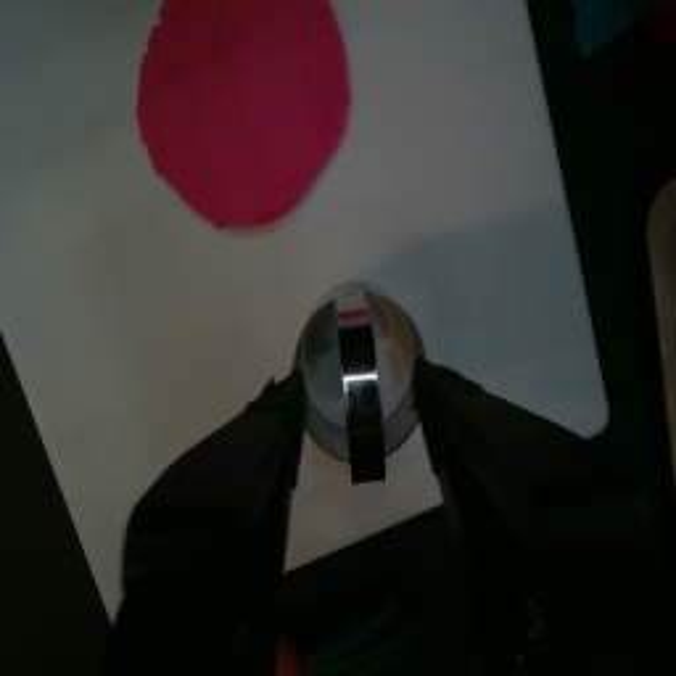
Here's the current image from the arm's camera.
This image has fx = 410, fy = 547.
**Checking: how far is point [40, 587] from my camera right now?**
About 21 cm from the camera.

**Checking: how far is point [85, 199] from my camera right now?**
About 18 cm from the camera.

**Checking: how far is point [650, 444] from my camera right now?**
About 20 cm from the camera.

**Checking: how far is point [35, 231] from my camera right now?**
About 18 cm from the camera.

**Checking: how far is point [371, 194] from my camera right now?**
About 18 cm from the camera.

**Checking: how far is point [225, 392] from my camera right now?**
About 19 cm from the camera.

